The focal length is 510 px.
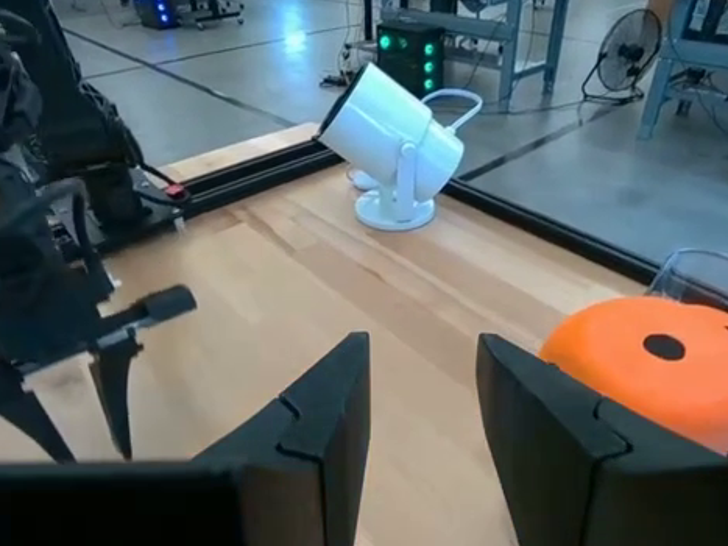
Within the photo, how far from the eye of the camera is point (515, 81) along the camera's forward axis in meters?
3.703

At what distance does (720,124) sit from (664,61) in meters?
0.547

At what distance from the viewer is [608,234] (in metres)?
2.175

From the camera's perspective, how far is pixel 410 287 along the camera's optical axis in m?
0.536

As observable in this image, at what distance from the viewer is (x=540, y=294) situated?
51.7 cm

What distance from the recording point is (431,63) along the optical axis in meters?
3.505

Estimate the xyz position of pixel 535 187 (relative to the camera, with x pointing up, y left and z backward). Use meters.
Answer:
(0.435, -0.878, -2.553)

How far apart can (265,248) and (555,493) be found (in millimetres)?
564

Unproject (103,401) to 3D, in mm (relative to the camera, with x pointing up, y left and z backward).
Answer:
(-84, 170, -337)

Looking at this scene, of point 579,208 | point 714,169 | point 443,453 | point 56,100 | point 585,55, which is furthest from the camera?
point 585,55

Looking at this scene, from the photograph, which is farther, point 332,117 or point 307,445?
point 332,117

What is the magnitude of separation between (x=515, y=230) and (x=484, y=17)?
3256mm

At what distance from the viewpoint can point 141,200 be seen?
645mm

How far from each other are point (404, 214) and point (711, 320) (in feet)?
1.342

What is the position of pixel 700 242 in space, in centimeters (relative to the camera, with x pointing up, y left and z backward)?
(13.0, -144.0, -209.8)

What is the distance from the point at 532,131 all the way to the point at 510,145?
288 millimetres

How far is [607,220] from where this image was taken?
2271 millimetres

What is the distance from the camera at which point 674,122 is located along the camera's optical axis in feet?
10.404

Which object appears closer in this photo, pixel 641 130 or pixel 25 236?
pixel 25 236

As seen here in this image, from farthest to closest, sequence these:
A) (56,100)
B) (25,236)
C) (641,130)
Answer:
(641,130) → (56,100) → (25,236)

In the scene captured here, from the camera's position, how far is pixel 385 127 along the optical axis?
21.83 inches

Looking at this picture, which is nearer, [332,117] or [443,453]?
[443,453]

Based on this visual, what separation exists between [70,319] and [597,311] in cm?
29.7
